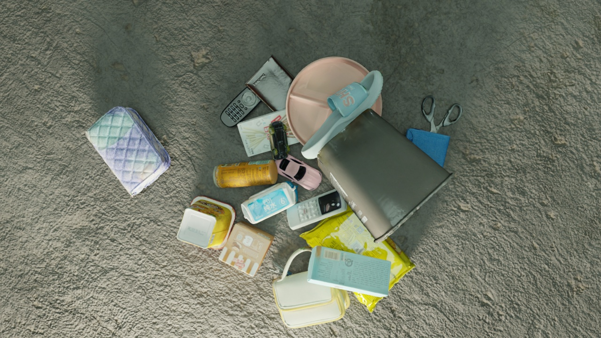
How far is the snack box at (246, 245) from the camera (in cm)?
102.5
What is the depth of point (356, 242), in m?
0.979
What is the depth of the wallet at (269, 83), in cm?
103.2
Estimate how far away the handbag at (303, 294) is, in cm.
99.2
